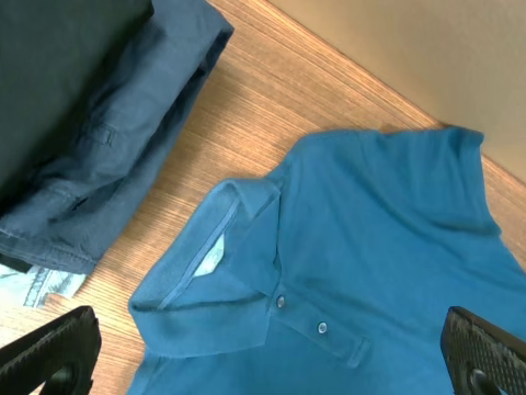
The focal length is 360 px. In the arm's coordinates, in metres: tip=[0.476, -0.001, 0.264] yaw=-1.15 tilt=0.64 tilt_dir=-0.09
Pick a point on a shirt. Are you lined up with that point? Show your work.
Shirt: at (302, 285)
Spot straight below the gripper: (178, 255)
Error right in the picture ≈ 0.136 m
Error up in the picture ≈ -0.037 m
Picture right, in the arm's axes = (cos(yaw), sin(yaw)) = (cos(-1.15), sin(-1.15)) = (0.408, -0.913)
Picture up, in the arm's axes = (-sin(yaw), cos(yaw)) = (0.913, 0.408)
Move = error right · picture right + error up · picture up = 0.136 · (0.408, -0.913) + (-0.037) · (0.913, 0.408) = (0.022, -0.139) m
New position = tip + move = (0.476, -0.001) + (0.022, -0.139) = (0.498, -0.140) m
Length of the move = √(0.022² + (-0.139)²) = 0.141 m
Lined up (within 0.02 m)? 0.141 ≥ 0.02, so no
